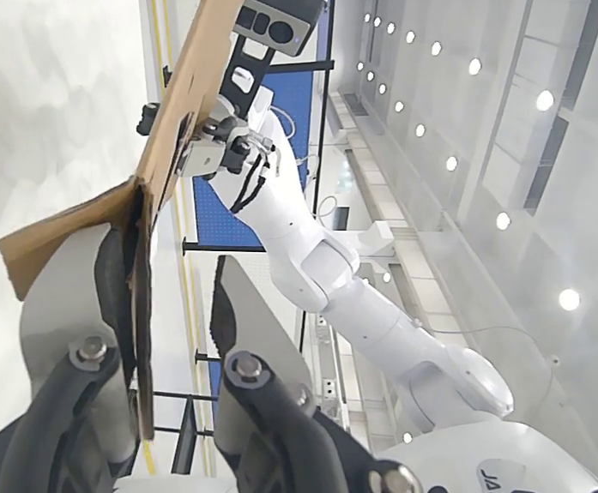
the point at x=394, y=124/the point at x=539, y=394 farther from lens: point at x=394, y=124
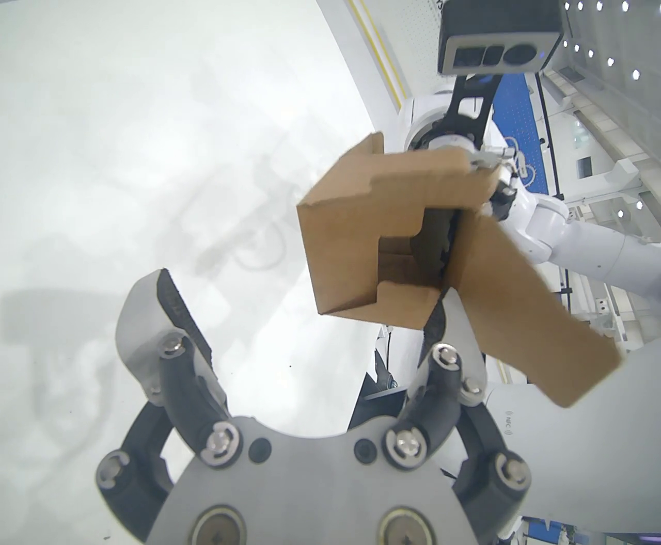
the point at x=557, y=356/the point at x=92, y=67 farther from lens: point at x=92, y=67
